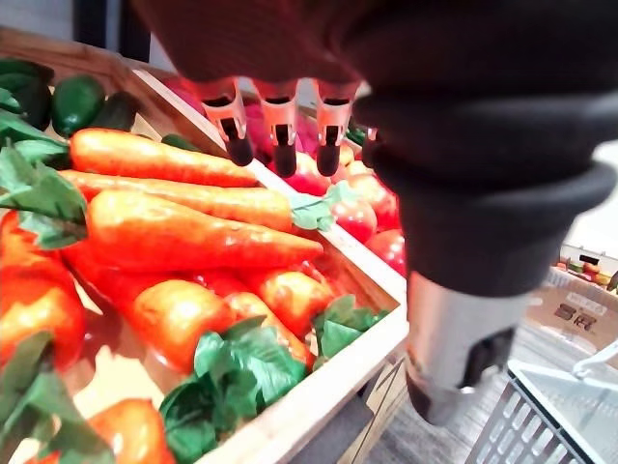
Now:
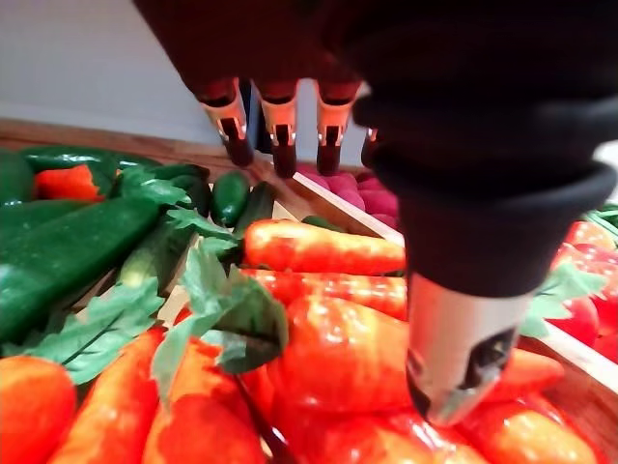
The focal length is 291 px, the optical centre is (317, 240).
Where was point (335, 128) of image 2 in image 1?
on the gripper
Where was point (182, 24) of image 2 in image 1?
out of view
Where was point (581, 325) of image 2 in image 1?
[362, 226]
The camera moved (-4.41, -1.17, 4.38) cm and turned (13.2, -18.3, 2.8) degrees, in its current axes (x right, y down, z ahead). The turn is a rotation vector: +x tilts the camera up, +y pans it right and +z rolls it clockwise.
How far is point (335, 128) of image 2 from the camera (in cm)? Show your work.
Same point in image 1: it moves with the camera, so can't triangulate
Estimated depth ≈ 15.8 cm
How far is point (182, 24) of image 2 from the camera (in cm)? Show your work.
Same point in image 1: out of view, so can't triangulate
Estimated depth ≈ 7.2 cm
